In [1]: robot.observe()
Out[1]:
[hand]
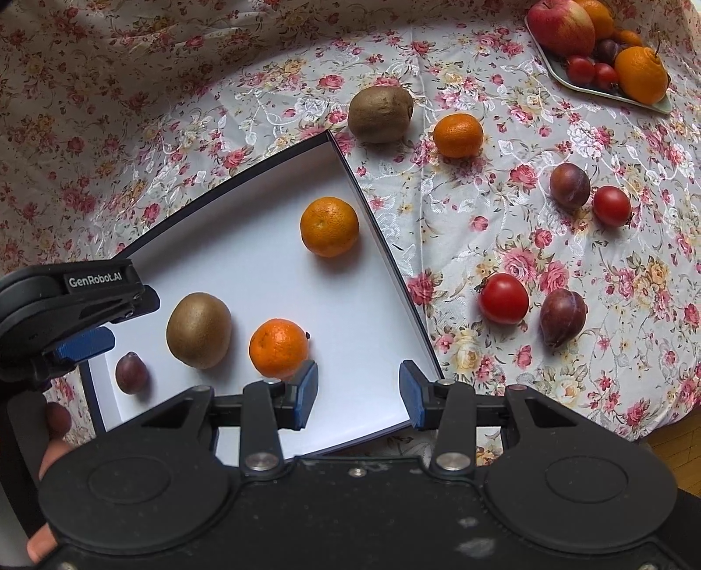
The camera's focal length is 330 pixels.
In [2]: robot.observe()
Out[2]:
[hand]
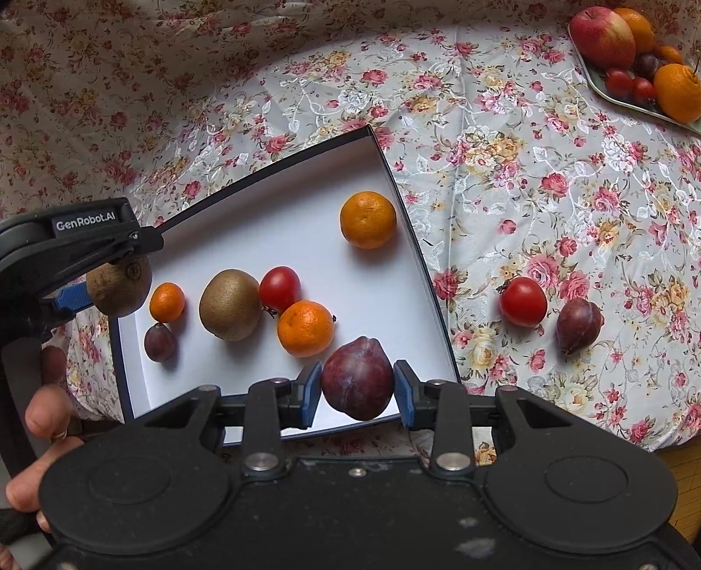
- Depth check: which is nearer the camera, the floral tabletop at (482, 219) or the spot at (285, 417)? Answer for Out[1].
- the spot at (285, 417)
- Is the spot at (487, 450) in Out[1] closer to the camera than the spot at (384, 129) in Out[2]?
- yes
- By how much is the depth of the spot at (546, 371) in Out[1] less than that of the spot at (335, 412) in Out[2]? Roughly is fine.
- 37 mm
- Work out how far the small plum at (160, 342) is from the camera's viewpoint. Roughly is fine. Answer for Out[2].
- 264 mm
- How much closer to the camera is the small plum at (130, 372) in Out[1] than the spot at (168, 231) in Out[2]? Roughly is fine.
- 47 mm
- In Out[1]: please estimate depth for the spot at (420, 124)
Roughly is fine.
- 253 mm
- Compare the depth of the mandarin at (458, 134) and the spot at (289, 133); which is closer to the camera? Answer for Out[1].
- the mandarin at (458, 134)
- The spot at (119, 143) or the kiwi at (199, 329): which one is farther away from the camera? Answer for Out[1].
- the spot at (119, 143)
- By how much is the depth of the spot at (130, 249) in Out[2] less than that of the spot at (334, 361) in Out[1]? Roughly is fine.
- 91 mm
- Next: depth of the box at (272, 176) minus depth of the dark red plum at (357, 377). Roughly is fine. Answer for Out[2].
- 142 mm
